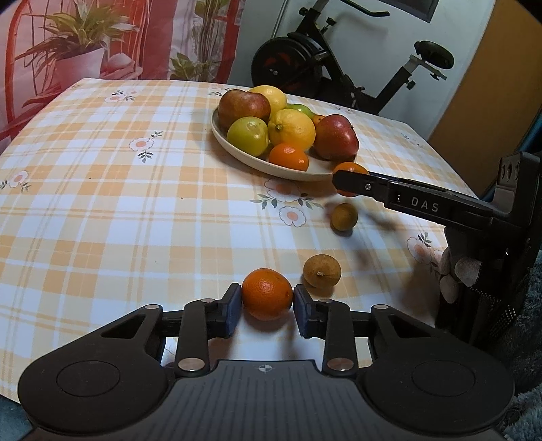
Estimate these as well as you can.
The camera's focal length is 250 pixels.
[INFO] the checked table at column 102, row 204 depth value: 19.9 centimeters
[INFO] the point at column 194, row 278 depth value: 18.0 centimeters
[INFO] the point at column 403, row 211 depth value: 16.3 centimeters
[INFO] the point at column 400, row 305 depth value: 20.5 centimeters
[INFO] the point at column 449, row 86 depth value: 96.3 centimeters
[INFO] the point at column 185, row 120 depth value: 32.4 centimeters
